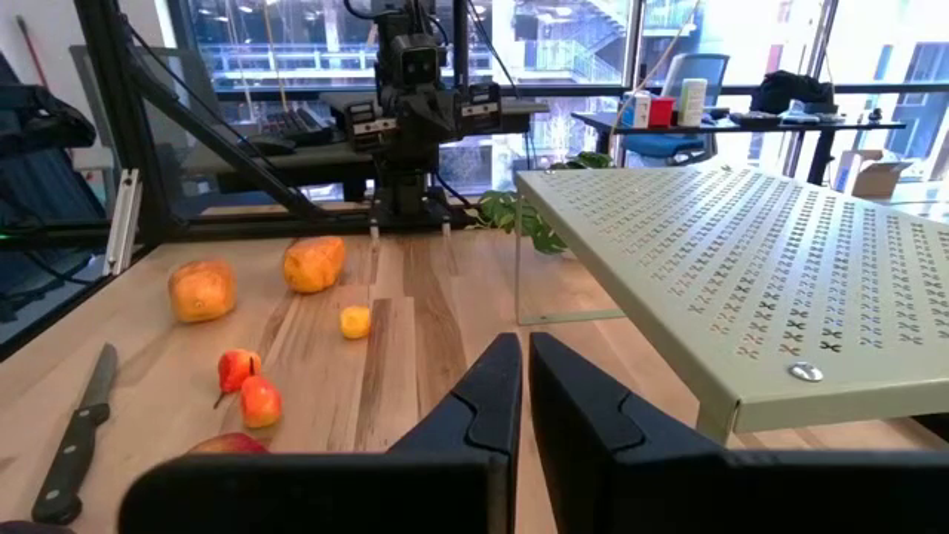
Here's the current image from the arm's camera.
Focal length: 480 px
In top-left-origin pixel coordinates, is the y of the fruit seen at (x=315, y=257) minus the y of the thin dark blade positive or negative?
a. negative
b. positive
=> a. negative
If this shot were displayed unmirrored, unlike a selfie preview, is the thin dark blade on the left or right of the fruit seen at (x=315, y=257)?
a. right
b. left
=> b. left
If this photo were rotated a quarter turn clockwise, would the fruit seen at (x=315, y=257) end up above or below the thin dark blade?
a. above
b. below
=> b. below
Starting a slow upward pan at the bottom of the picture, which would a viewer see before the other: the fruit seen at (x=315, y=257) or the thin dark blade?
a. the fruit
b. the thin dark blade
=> b. the thin dark blade
